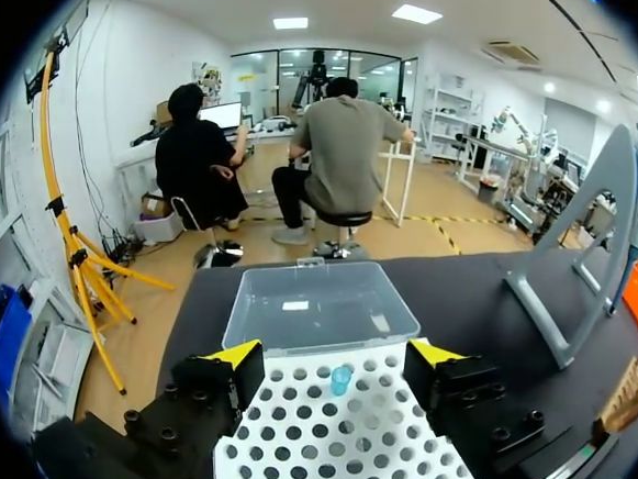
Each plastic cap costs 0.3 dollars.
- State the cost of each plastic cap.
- 0.3 dollars
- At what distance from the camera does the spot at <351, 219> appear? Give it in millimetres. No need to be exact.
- Close to 1197 mm.
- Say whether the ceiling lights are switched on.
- Yes, they are on
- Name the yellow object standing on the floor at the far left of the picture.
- A tripod
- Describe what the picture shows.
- A gripper is over a white perforated surface with a small blue object on it and a clear plastic bin behind, in a bright lab where two people sit with their backs to the camera.
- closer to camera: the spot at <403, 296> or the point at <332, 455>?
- Looks like the point at <332, 455>.
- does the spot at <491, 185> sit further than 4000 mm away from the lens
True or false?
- false
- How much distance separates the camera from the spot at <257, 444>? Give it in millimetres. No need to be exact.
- Maybe 75 mm.
